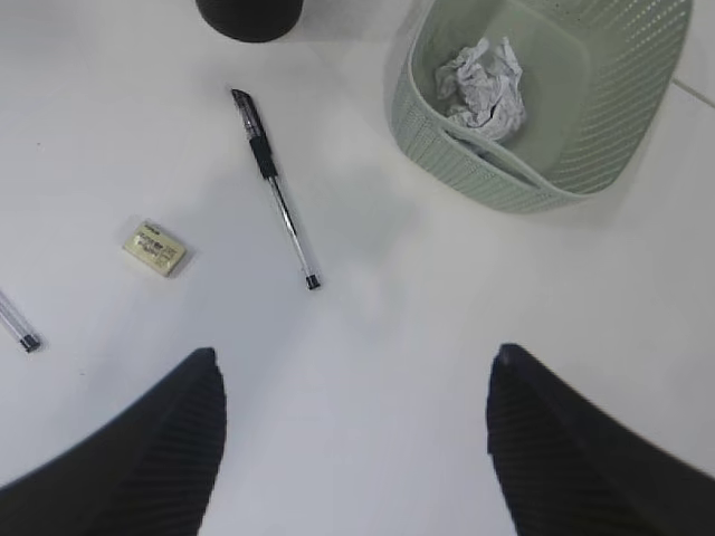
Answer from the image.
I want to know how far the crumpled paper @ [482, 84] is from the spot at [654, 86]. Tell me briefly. roughly 11.2 centimeters
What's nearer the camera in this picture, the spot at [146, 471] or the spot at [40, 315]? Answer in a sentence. The spot at [146, 471] sits closer.
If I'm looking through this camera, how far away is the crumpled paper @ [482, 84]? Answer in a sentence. It's roughly 38.5 centimeters from the lens.
